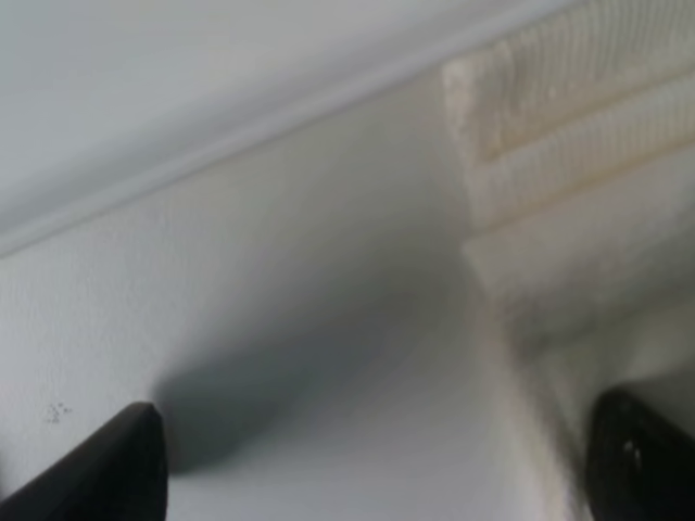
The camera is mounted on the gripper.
Query: How much distance separates the camera from the point at 649,187, in cm?
Result: 10.7 cm
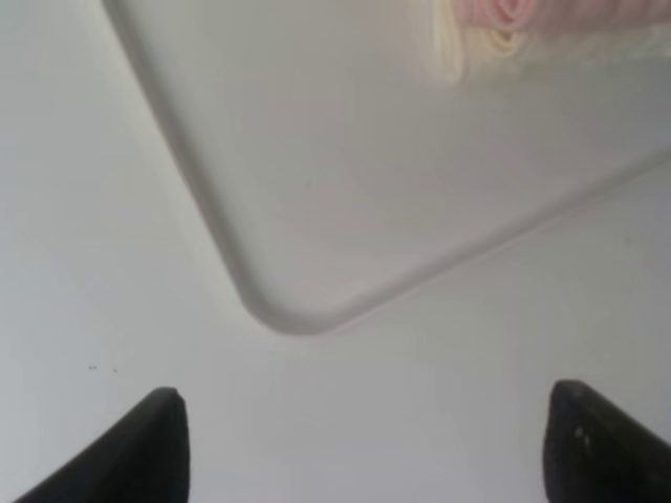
Query: How much distance separates the camera from the point at 419,155, in cm?
Result: 30.0 cm
